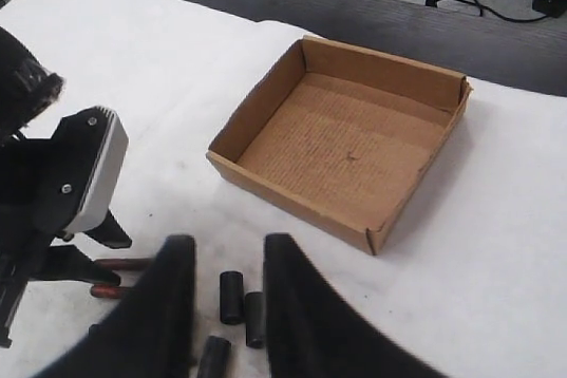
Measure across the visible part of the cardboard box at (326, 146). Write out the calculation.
True size ≈ 15.9 cm
Opposite edges: (292, 214), (376, 51)
Size in pixels = sqrt((376 - 292)^2 + (214 - 51)^2) = 183 px
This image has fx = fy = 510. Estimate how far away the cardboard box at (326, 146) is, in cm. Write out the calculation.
Depth = focal length * true size / size in pixels = 510 * 15.9 / 183 = 44.3 cm
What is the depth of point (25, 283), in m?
0.323
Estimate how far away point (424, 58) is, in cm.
47.8
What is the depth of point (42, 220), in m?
0.284
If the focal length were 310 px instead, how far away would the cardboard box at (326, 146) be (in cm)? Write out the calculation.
Depth = focal length * true size / size in pixels = 310 * 15.9 / 183 = 26.9 cm
